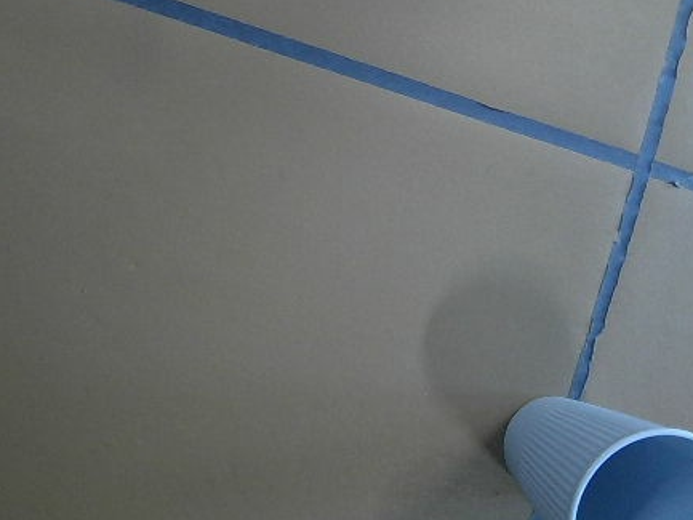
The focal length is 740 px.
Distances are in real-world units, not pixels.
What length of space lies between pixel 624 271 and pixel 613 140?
0.076 m

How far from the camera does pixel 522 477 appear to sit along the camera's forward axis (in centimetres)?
40.0

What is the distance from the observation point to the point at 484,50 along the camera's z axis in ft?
1.352

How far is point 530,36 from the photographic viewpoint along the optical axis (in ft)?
1.365

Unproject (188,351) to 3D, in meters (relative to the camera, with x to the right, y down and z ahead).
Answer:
(-0.084, 0.048, 0.395)

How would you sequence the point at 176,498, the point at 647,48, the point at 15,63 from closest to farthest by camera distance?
the point at 15,63, the point at 176,498, the point at 647,48

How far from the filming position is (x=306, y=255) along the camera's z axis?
1.321ft

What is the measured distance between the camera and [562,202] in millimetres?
427

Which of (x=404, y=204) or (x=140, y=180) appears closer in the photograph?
(x=140, y=180)

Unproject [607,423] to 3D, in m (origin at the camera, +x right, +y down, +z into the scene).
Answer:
(0.122, 0.076, 0.358)

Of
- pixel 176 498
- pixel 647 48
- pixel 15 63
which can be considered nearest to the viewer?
pixel 15 63

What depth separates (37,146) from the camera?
37.4 centimetres

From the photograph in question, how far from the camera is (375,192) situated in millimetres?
407

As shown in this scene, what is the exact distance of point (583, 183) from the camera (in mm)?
428

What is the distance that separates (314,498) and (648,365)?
207 millimetres

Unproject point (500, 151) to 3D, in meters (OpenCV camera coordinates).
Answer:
(0.086, -0.061, 0.418)

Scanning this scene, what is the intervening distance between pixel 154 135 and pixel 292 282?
107 mm

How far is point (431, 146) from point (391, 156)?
0.023m

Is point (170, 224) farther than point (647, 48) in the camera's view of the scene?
No

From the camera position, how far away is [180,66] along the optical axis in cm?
38.4

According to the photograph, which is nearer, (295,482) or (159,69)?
(159,69)

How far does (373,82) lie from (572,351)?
19.0cm

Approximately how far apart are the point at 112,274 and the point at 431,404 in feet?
0.614
